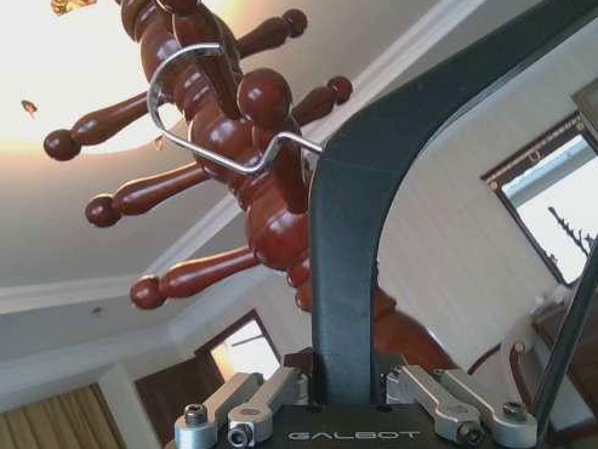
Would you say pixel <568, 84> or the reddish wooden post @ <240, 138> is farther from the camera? pixel <568, 84>
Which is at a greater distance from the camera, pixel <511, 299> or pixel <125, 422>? pixel <125, 422>
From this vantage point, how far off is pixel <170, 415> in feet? 13.5
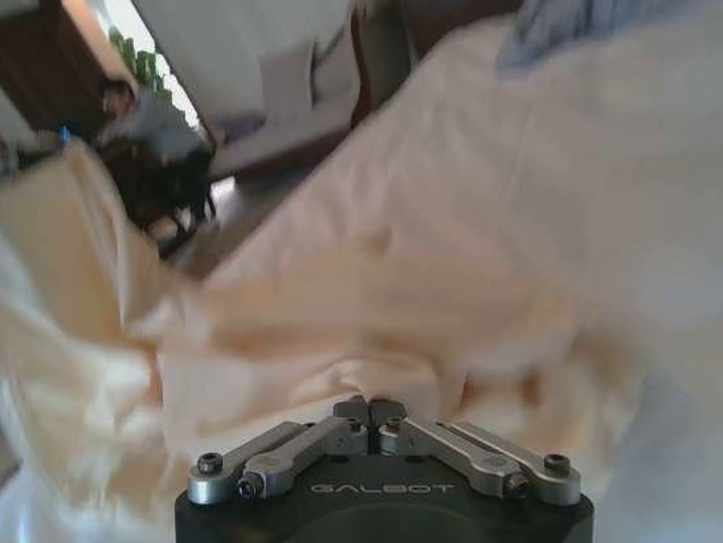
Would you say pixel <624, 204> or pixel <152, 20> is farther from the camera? pixel <152, 20>
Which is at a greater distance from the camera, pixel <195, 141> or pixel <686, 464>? pixel <195, 141>
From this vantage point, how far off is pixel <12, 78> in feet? 13.1
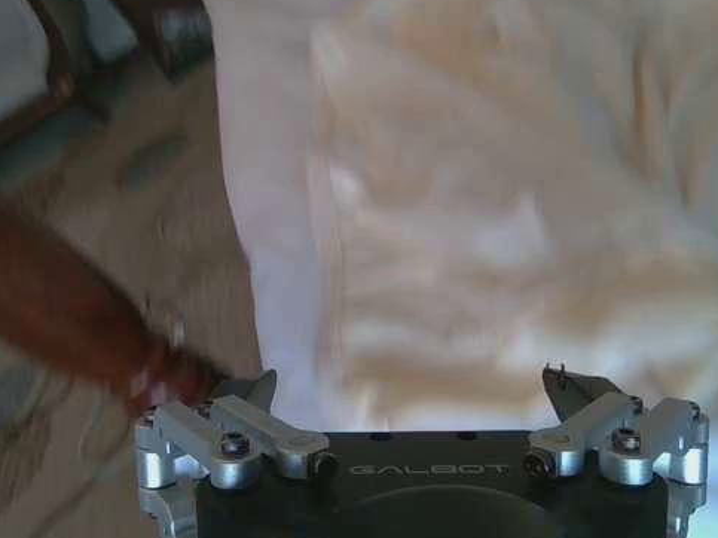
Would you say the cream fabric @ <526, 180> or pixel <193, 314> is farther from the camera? pixel <193, 314>
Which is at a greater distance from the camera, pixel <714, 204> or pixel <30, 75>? pixel <30, 75>
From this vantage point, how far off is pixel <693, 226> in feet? 1.0
